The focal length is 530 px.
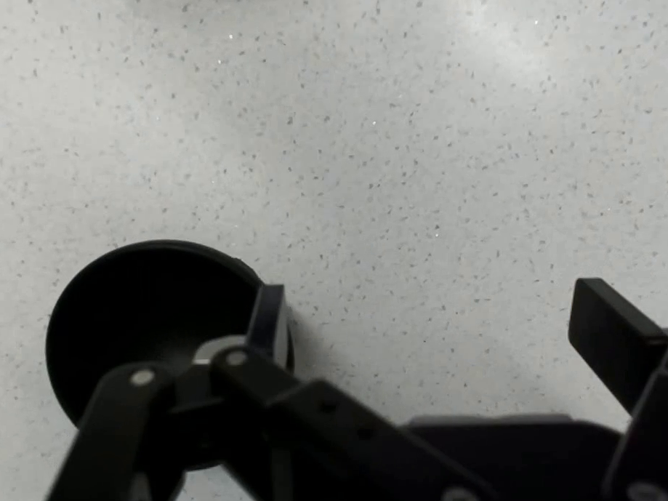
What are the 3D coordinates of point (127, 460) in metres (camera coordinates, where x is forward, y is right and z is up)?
(0.086, -0.033, -0.034)

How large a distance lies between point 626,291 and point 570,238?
0.047 m

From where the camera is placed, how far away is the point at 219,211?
303mm

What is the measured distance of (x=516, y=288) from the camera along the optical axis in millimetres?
313

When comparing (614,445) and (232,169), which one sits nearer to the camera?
(614,445)

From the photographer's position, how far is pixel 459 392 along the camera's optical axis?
32.7cm

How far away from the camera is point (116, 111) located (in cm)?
29.2

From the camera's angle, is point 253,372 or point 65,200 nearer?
point 253,372

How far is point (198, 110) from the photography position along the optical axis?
0.292 m

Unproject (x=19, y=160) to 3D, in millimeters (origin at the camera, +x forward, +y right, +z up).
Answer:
(297, -176, 51)

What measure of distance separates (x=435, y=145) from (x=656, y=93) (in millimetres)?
121

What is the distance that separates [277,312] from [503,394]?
233 millimetres

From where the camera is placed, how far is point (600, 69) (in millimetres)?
288

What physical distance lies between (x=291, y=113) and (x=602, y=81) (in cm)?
16.8

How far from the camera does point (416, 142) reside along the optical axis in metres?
0.296

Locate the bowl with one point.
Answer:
(142, 307)

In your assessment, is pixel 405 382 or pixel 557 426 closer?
pixel 557 426

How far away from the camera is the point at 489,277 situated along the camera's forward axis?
311 millimetres
